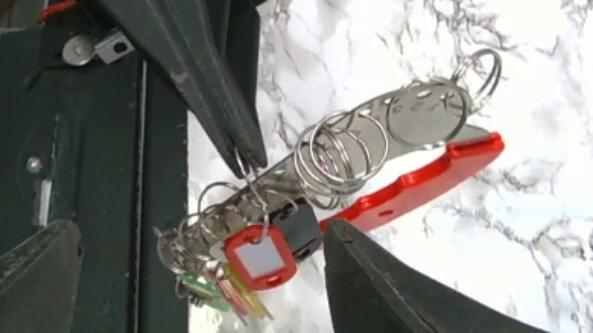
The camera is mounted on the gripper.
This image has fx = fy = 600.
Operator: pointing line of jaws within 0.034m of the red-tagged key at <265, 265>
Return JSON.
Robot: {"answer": false}
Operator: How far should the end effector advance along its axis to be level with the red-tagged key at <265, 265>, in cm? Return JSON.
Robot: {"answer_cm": 3.7}
